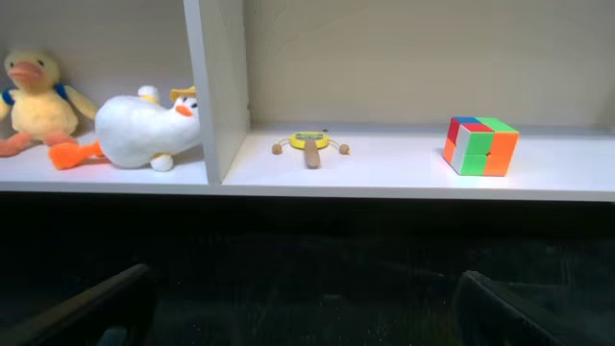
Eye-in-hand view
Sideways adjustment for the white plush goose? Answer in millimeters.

163 left

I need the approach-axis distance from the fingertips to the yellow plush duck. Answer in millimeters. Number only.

296

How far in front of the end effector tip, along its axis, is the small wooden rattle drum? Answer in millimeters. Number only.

280

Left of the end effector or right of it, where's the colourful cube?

right

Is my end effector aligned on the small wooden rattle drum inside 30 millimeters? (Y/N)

N

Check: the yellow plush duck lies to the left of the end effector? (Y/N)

Y

